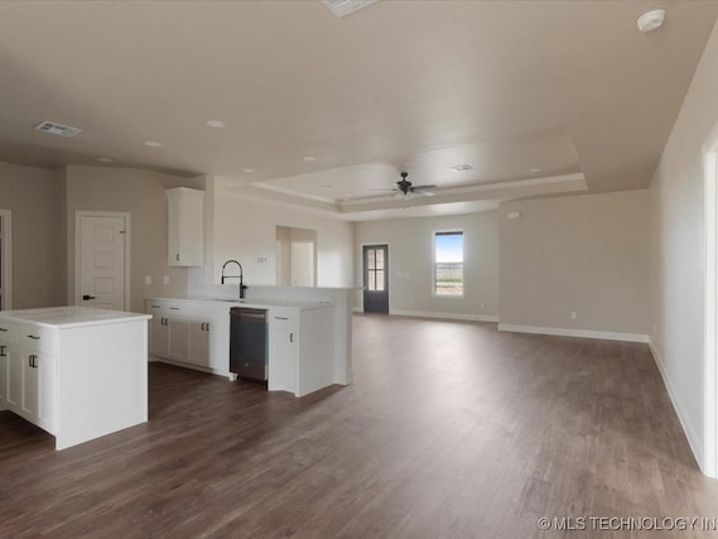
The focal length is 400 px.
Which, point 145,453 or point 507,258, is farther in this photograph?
point 507,258

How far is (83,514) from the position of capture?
220cm

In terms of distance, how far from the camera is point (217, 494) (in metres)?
2.38

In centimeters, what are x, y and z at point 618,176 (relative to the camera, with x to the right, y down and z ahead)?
(379, -136, 579)

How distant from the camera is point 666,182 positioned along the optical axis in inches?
169

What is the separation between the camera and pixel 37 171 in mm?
5644

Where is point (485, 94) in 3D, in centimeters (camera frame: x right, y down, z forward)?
(102, -142, 323)

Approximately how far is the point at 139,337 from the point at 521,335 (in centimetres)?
656

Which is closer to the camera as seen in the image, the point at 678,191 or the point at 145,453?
the point at 145,453

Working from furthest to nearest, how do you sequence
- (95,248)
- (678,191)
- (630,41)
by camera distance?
(95,248)
(678,191)
(630,41)

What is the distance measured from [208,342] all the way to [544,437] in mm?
3819

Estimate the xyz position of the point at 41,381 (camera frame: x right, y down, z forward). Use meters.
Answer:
(-2.41, 0.85, 3.08)

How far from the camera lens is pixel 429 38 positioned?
7.97 ft

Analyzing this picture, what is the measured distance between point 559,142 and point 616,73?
2294 mm

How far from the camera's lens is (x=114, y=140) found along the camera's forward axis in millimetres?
4485

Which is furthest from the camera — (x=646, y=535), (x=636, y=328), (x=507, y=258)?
(x=507, y=258)

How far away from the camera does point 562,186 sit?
23.1 feet

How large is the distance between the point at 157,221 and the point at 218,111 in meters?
2.94

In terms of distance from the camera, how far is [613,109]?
336cm

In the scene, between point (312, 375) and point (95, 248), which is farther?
point (95, 248)

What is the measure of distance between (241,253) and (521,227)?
18.8ft

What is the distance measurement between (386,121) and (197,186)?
3559mm

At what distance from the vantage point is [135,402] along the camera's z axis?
3.42 metres
